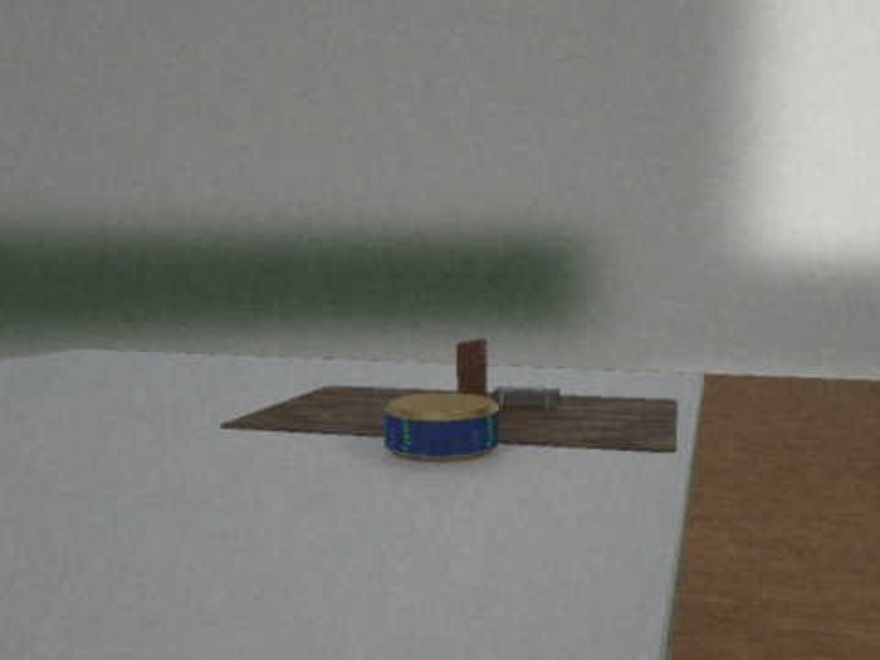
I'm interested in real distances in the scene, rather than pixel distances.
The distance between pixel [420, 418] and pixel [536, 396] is 0.223 m.
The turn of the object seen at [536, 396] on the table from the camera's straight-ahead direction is 76 deg.
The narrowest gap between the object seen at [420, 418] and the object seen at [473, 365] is 0.079 m.
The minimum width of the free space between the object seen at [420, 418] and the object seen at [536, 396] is 0.130 m.
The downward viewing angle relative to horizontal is 5 deg.
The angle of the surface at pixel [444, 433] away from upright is 0 deg.
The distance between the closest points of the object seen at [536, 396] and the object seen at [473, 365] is 0.009 m.
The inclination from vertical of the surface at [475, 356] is 0 deg.
